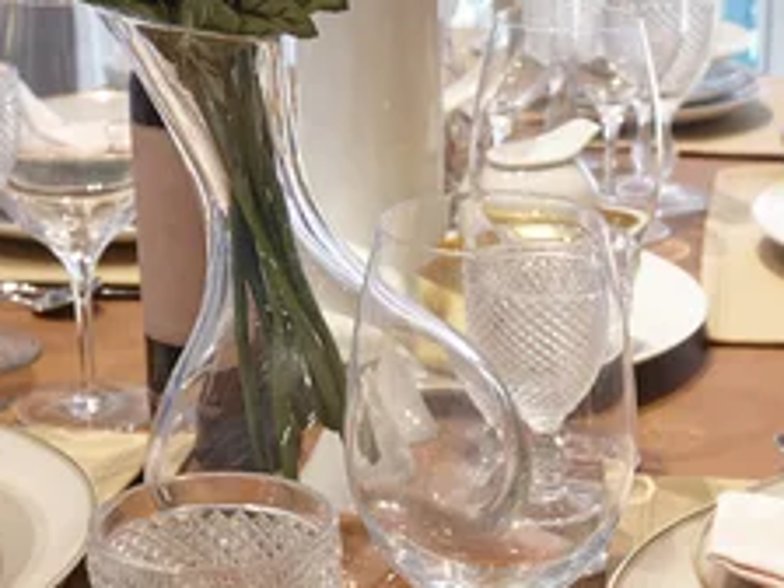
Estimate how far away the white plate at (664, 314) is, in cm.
126.5
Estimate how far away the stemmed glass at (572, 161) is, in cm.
115.9
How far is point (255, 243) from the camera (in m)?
0.84
